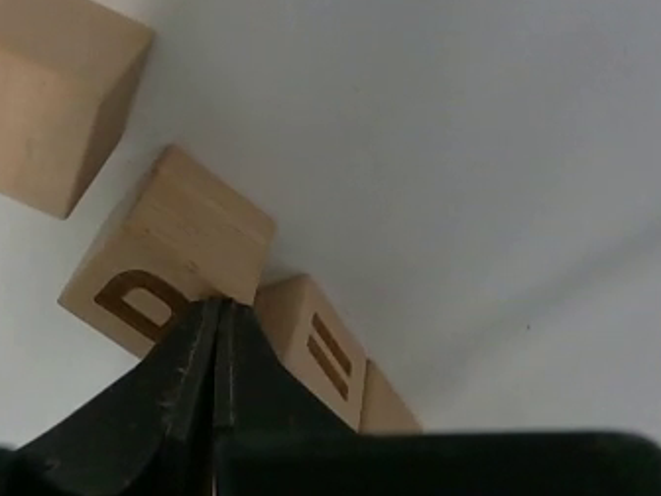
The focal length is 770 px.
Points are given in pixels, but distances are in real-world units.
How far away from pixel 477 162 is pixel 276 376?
7.3 centimetres

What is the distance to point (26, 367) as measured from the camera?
0.692 ft

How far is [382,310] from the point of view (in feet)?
0.597

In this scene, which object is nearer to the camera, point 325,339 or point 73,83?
point 73,83

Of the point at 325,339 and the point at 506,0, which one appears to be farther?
the point at 325,339

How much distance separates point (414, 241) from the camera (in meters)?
0.169

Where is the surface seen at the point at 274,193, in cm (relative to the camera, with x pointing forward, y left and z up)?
(16.6, 1.2, 1.2)

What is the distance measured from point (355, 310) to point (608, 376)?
6.1 centimetres

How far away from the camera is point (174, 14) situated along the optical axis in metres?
0.144

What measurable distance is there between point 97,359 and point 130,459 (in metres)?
0.139

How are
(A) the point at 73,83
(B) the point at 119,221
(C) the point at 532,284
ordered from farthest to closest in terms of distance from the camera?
(C) the point at 532,284
(B) the point at 119,221
(A) the point at 73,83

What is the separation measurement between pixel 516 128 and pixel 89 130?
0.080 meters

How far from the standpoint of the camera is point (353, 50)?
145 millimetres

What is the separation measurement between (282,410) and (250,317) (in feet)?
0.142

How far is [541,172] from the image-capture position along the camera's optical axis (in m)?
0.156

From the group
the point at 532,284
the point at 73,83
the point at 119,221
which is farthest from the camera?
the point at 532,284

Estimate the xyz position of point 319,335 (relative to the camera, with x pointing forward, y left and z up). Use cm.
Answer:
(16.9, 0.3, -1.9)

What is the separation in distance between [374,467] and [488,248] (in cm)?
13.8

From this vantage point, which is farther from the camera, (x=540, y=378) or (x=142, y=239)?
(x=540, y=378)

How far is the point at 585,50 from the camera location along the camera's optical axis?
0.459 ft

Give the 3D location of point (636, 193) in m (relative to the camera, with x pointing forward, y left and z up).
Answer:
(0.156, -0.059, 0.011)

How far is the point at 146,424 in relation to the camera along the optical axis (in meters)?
0.085

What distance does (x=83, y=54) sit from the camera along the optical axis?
13.0 cm
